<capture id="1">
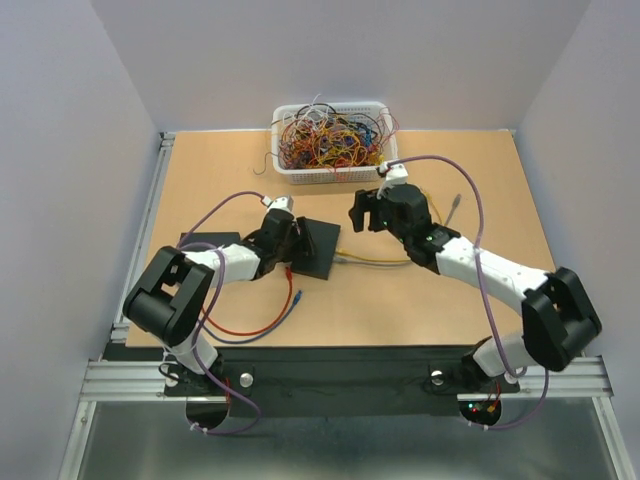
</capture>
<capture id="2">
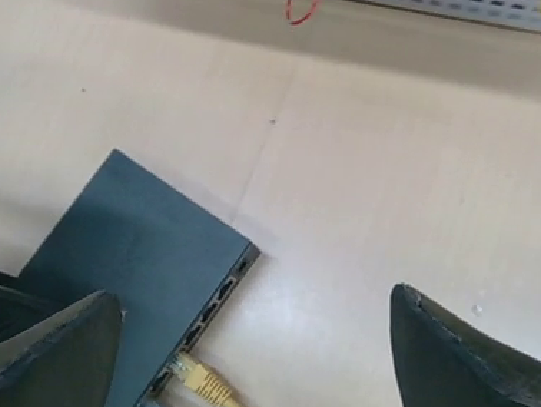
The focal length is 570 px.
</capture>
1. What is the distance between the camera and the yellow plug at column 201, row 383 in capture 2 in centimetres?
28.0
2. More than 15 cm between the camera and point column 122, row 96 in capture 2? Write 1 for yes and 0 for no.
1
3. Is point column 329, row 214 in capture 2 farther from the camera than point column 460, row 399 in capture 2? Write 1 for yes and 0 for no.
1
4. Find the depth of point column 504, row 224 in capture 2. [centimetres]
29.2
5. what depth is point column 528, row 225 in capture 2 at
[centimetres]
28.9
